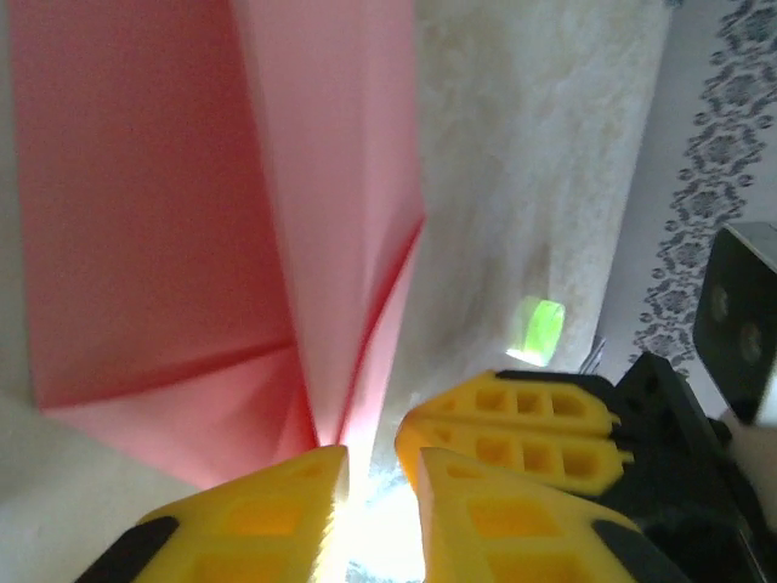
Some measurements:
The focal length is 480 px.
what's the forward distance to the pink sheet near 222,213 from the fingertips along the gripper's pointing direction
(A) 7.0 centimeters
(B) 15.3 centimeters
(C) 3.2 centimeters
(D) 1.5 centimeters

C

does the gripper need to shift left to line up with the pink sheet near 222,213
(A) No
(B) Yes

B

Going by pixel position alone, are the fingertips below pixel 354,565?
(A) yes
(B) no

B

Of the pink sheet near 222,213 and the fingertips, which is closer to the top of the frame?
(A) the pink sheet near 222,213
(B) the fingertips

A

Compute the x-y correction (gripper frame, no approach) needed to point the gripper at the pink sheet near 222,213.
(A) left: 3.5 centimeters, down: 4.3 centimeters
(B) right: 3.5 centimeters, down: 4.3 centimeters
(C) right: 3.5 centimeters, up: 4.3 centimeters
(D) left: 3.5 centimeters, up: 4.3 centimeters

D

